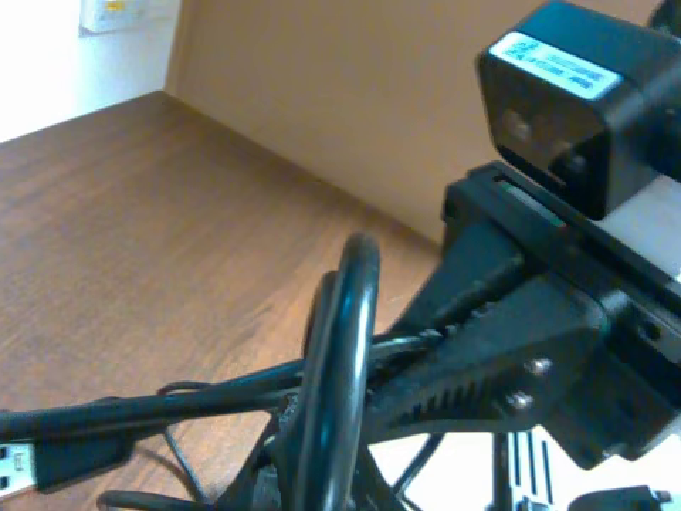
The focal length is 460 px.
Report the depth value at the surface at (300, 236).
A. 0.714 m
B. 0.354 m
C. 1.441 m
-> A.
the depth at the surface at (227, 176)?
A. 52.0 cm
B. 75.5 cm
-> B.
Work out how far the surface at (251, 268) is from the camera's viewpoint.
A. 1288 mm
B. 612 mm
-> B.
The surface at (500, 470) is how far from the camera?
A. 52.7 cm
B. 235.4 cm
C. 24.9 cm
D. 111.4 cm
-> A.
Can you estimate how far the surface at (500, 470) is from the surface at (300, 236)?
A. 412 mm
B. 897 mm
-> A.
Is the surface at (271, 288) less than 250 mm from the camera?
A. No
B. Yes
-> A.
